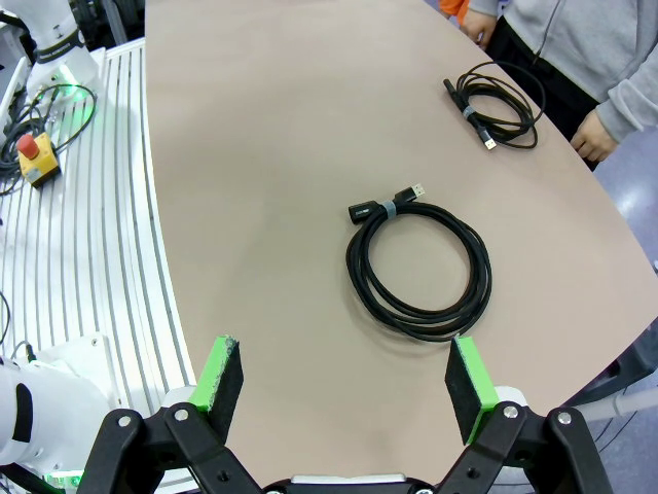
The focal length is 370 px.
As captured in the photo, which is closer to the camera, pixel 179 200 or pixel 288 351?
pixel 288 351

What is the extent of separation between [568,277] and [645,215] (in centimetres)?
194.3

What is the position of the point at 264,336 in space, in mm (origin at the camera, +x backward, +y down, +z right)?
(-338, 75, -62)

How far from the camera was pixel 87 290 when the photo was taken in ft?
1.623

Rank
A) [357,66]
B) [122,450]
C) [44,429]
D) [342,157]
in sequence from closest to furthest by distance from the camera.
[122,450] → [44,429] → [342,157] → [357,66]

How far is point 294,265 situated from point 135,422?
0.291 m

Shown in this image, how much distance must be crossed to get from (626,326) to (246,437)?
0.452 meters

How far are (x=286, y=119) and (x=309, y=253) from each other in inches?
7.84

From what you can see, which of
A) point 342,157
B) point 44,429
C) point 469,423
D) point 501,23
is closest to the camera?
point 469,423

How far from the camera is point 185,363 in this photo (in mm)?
456

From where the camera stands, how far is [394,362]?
33.3 cm

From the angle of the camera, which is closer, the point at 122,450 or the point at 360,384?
the point at 122,450

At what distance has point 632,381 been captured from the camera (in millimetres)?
847

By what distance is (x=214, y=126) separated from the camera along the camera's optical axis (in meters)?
0.458

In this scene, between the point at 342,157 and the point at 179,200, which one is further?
the point at 342,157

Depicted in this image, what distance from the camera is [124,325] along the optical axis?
0.476m

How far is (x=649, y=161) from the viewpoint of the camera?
1.813m

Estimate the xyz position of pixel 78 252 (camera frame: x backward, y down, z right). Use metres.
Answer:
(-0.523, -0.004, -0.419)

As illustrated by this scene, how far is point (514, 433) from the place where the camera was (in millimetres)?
81

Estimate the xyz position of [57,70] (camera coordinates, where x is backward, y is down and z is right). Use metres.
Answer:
(-0.622, -0.427, -0.634)

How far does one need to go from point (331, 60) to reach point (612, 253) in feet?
1.653

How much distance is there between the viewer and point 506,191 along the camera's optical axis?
43.5 centimetres

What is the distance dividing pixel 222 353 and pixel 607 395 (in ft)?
4.443
